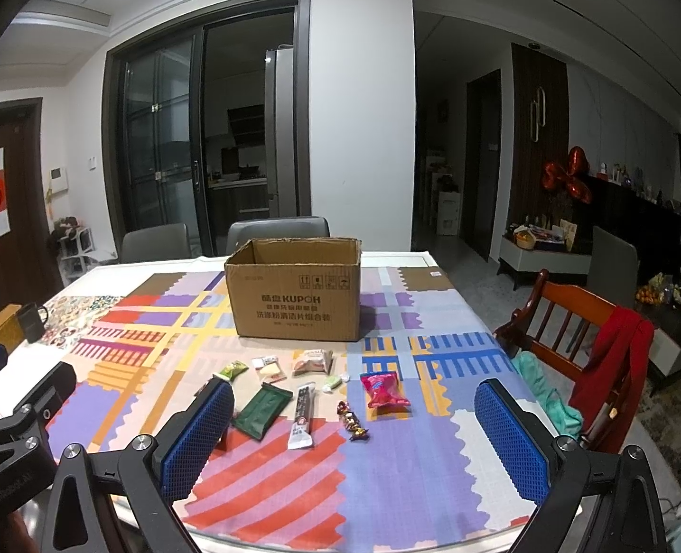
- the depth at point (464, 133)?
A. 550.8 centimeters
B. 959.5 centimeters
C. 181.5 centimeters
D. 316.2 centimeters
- D
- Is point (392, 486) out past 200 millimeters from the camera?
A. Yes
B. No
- A
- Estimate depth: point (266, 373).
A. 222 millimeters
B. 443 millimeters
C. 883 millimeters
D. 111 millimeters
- B
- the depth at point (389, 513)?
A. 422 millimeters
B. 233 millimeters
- B
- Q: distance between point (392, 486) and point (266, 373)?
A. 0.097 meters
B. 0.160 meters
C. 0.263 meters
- C
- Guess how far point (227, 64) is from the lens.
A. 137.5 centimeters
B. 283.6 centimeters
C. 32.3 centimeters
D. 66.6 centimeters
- B
